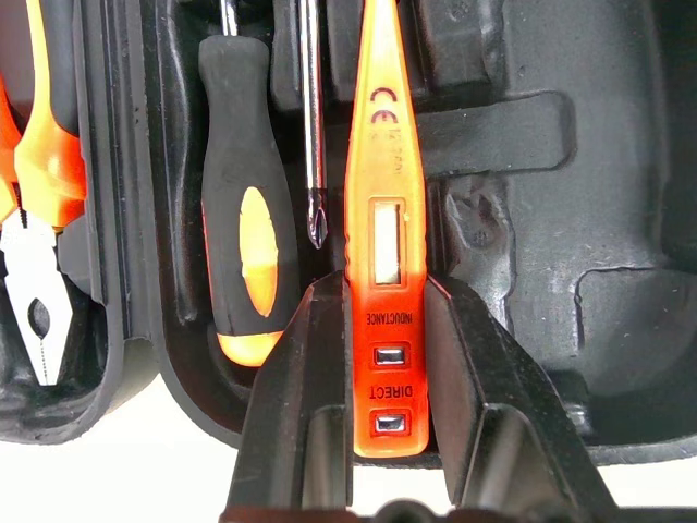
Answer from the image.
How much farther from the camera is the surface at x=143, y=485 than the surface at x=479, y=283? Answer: 0.034 m
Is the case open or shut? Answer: Open
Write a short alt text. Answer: A black gripper's jaws sit around an orange tester pen in a black tool case with a screwdriver and pliers.
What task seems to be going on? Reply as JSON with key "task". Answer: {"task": "picking up or placing an orange voltage tester in a tool case"}
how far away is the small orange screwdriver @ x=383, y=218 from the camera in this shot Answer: 0.090 m
